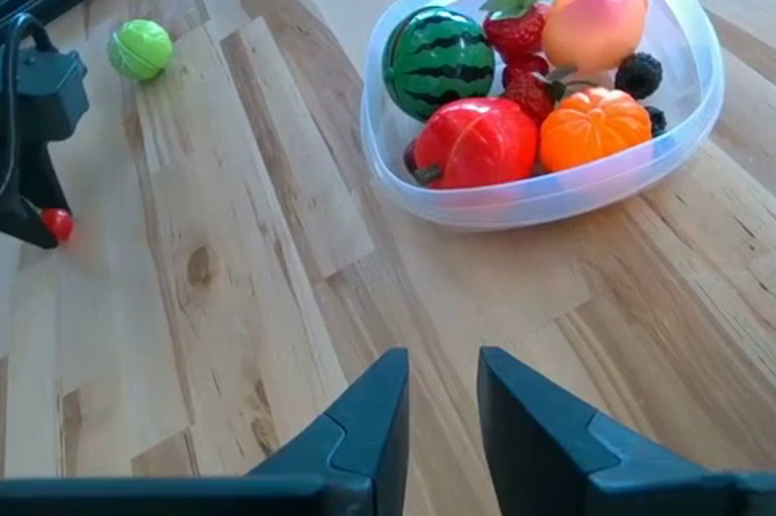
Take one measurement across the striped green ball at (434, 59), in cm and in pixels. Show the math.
Real span ≈ 6.1 cm
Edge pixels: (383, 81), (485, 38)
Apparent span = √((485 − 383)² + (81 − 38)²) = 111 px
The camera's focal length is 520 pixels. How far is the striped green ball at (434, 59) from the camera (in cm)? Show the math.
Distance = focal length × real span / apparent span = 520 × 6.1 / 111 = 28.6 cm
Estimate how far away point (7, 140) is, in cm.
28.3
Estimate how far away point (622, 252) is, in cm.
25.6
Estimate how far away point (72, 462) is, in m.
0.305
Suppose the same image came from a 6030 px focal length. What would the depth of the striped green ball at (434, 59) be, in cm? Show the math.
Distance = focal length × real span / apparent span = 6030 × 6.1 / 111 = 331.4 cm
